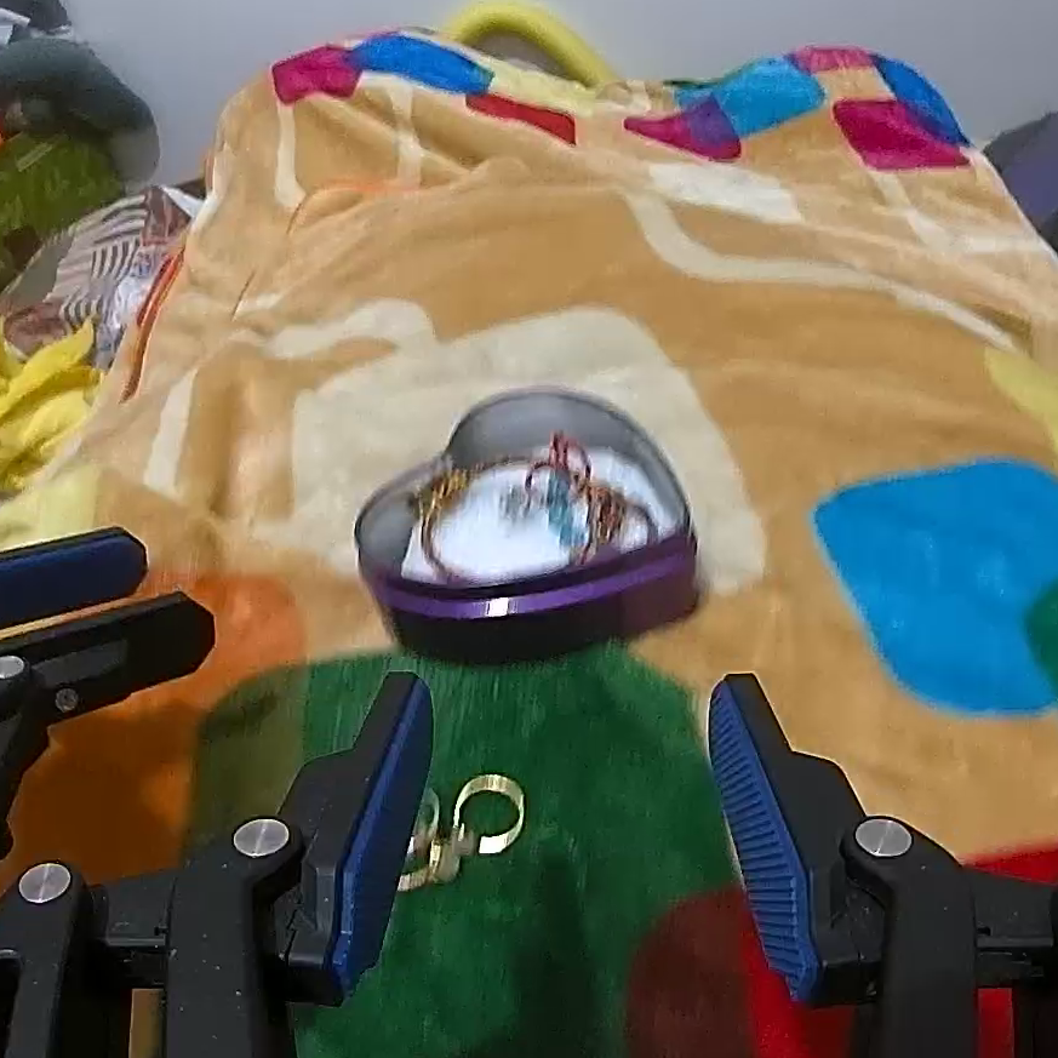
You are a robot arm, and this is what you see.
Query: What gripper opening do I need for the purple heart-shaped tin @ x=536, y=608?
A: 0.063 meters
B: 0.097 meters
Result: B
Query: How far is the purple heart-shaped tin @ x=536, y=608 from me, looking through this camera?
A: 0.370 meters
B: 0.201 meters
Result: B
